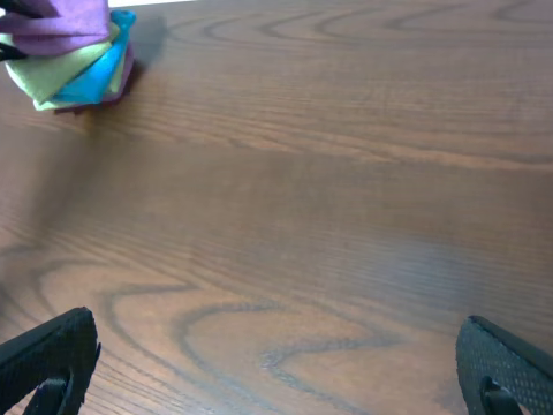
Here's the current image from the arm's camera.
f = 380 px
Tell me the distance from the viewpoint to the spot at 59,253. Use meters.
approximately 0.443m

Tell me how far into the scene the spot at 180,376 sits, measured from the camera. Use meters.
approximately 0.329m

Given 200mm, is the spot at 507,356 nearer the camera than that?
yes

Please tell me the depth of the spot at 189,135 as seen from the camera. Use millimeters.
approximately 500mm

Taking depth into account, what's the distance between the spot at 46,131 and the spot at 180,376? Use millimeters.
approximately 467mm

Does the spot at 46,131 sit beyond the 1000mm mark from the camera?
no

